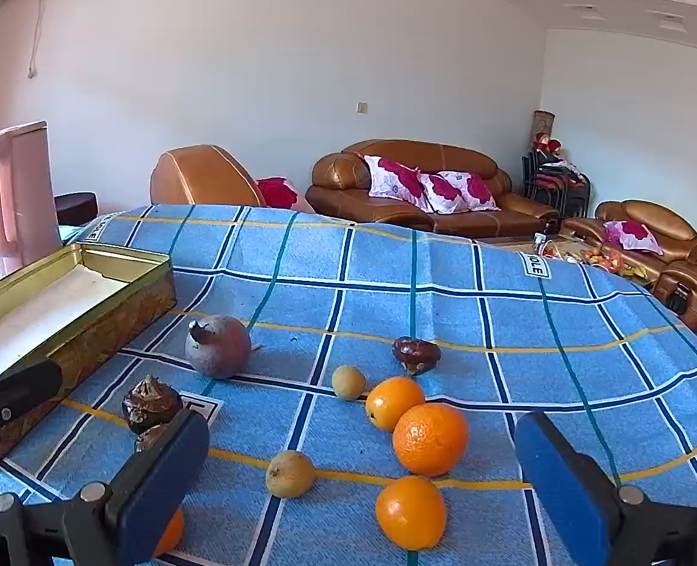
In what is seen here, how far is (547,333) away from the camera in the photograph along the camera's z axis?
13.26 inches

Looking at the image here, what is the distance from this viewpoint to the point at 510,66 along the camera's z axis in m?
3.235

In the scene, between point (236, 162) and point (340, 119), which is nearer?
point (236, 162)

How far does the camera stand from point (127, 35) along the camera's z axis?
5.421 feet

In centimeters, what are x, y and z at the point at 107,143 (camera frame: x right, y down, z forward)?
(-155.9, -92.8, 189.9)

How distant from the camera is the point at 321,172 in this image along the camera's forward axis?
8.568 ft

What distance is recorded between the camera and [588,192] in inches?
129.23

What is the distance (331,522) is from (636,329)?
13.93 inches

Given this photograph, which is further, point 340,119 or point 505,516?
point 340,119

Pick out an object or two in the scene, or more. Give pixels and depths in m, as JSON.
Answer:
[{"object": "yellow fruit", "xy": [291, 474], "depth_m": 0.174}]

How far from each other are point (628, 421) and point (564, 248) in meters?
1.857

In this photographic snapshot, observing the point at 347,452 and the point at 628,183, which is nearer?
the point at 347,452

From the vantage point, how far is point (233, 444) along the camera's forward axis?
21.0cm

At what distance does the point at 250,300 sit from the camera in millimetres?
377

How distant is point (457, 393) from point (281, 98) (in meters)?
2.605

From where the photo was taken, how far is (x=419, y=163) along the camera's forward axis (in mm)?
2814

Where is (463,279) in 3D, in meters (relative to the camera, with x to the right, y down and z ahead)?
(0.127, -0.004, 0.396)

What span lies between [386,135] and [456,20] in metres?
1.444
